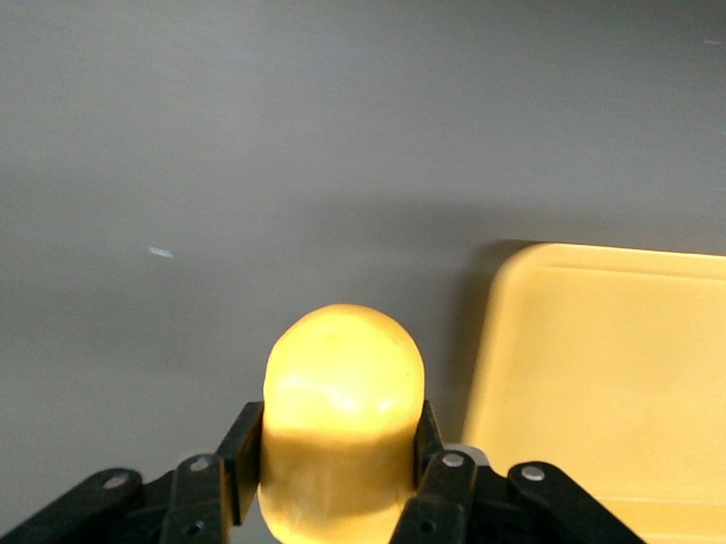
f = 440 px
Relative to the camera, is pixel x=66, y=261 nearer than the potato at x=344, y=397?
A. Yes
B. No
B
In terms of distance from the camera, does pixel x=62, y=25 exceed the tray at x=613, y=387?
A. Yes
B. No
B
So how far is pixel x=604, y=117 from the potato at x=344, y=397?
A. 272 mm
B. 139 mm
A
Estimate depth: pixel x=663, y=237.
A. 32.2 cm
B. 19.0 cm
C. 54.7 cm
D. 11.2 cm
A
